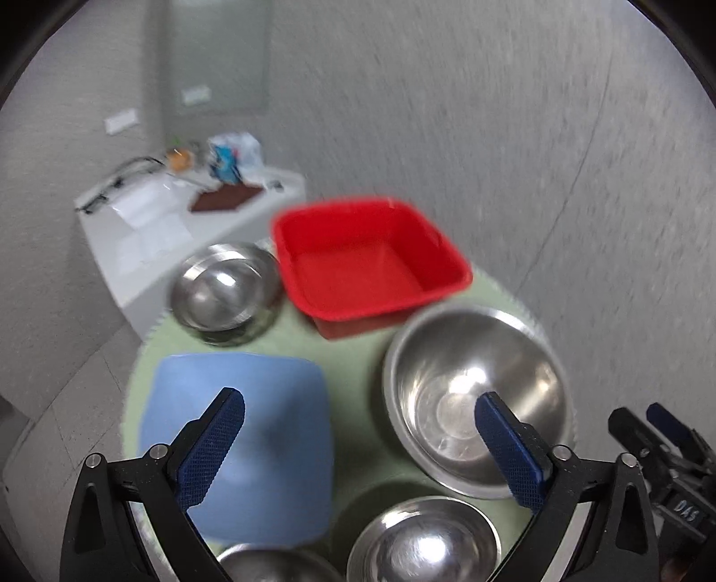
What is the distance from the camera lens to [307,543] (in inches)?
8.22

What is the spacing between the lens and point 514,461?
0.254ft

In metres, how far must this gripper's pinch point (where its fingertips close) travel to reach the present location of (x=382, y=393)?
0.207

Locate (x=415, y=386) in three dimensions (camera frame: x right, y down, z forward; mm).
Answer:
(60, 83, 326)

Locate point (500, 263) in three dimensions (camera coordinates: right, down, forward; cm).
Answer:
(33.8, -12.8, 65.9)

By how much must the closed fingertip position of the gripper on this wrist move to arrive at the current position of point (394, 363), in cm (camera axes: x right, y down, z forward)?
(2.9, 1.1, 14.3)

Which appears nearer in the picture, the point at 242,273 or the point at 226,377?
the point at 226,377

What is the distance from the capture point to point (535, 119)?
0.382 m

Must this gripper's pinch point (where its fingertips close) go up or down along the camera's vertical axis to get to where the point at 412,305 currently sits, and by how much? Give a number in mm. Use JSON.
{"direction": "up", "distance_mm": 47}

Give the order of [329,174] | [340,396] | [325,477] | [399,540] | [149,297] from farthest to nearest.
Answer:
[329,174] → [149,297] → [340,396] → [325,477] → [399,540]

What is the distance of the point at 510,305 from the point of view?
0.427m

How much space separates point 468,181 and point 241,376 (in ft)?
1.909

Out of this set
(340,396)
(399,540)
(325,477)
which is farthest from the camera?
(340,396)

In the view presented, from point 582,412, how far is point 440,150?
36.67 inches

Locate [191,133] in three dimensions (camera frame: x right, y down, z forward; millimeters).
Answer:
(-747, -787, 891)

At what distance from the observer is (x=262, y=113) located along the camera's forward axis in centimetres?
69.1

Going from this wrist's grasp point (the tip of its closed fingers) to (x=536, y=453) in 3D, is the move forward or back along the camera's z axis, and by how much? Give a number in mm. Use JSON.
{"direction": "back", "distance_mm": 60}

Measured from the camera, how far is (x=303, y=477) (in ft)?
0.833

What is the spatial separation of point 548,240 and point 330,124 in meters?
0.607

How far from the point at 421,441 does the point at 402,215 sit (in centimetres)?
34.8

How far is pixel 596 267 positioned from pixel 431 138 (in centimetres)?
47.5

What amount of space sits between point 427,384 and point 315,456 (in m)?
0.155

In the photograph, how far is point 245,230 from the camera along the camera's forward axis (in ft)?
2.367

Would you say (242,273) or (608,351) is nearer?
(242,273)

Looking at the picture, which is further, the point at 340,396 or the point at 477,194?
the point at 477,194

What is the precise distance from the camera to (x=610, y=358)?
59.8 centimetres

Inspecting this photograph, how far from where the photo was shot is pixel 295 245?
0.454 metres
